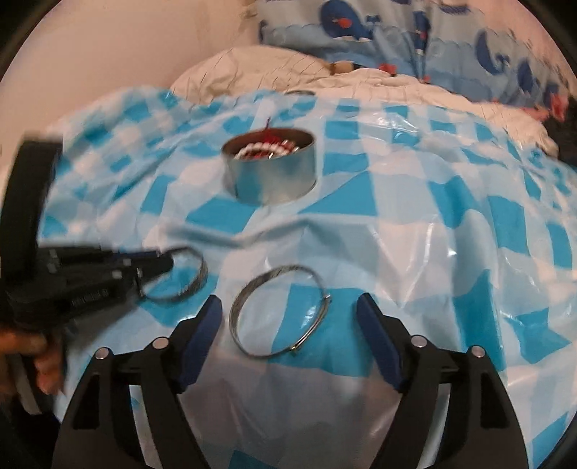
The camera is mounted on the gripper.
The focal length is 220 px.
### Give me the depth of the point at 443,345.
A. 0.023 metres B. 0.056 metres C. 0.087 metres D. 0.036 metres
C.

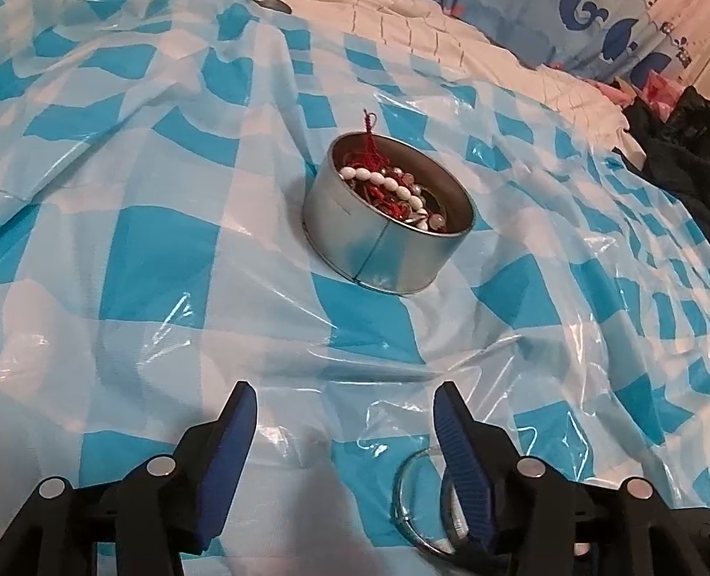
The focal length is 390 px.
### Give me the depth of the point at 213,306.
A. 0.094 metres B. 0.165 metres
B.

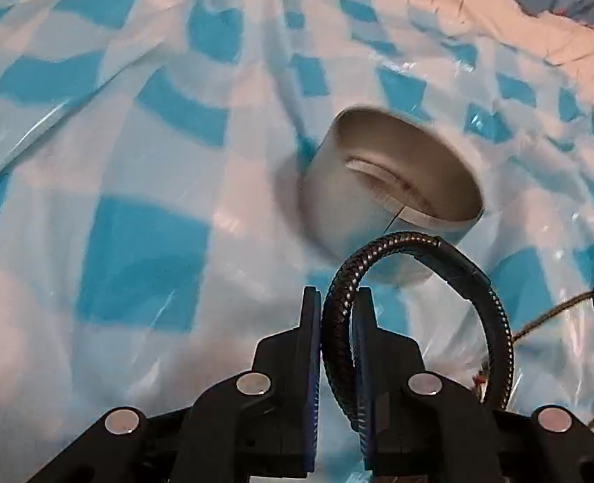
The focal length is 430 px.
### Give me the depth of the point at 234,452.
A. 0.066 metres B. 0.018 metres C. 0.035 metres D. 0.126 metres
A.

